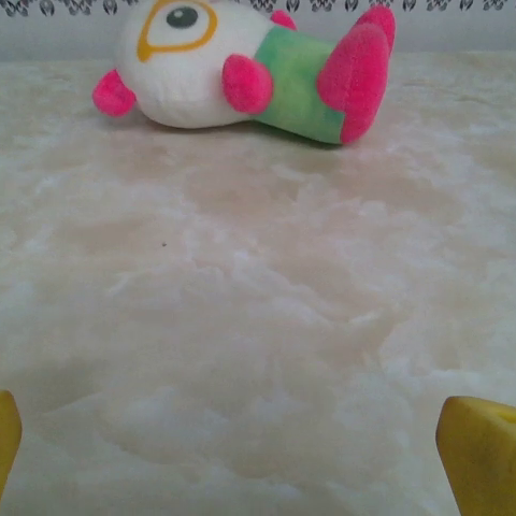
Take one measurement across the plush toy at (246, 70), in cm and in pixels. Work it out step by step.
Actual span ≈ 17.1 cm
Endpoints: (116, 66), (387, 75)
Span in pixels = √((387 - 116)² + (75 - 66)²) = 271 px
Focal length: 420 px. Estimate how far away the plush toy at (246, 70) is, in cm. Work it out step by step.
Distance from the camera = focal length · actual span / span in pixels = 420 · 17.1 / 271 = 26.5 cm
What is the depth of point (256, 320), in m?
0.194
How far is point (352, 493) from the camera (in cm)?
14.2
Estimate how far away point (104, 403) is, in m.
0.165
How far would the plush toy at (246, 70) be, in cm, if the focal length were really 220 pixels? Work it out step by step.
Distance from the camera = focal length · actual span / span in pixels = 220 · 17.1 / 271 = 13.9 cm
